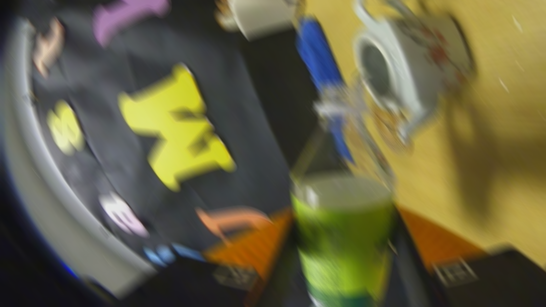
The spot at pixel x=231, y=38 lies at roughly 52.0cm from the camera.
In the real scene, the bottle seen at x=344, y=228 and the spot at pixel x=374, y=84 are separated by 9.8cm, point to point.
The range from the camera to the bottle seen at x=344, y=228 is 9.8cm.
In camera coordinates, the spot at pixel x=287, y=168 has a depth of 63.4cm.
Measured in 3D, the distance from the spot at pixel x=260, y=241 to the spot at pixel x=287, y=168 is 52.8cm.
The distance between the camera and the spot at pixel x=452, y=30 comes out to 8.1cm.
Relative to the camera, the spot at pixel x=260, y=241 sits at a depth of 10.8cm.
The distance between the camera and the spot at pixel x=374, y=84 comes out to 12.5cm.
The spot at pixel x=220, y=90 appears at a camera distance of 56.4cm.
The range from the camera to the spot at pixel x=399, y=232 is 10.1cm.
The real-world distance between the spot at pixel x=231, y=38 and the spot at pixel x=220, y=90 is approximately 15.4cm.
